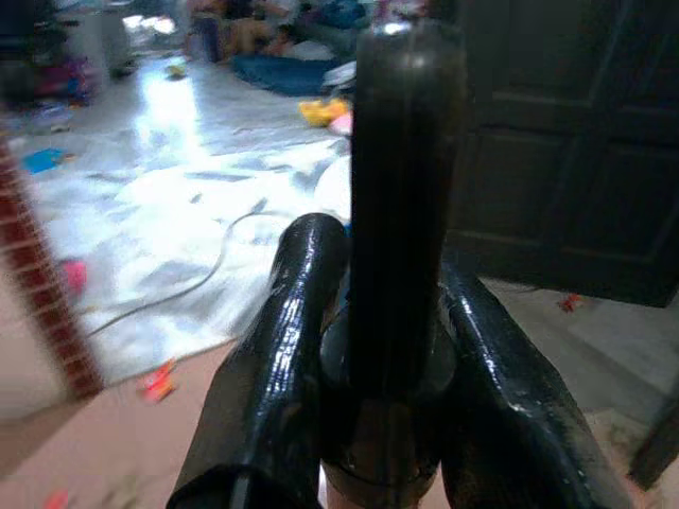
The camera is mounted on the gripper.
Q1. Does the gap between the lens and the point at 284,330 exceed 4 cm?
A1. yes

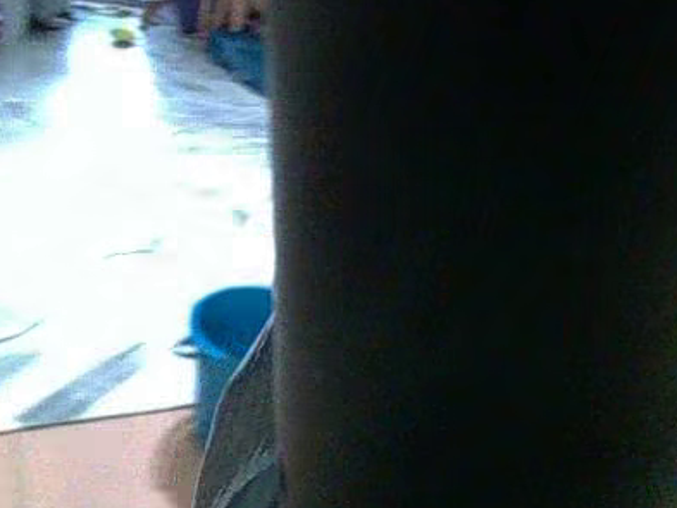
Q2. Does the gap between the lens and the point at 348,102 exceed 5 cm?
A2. yes

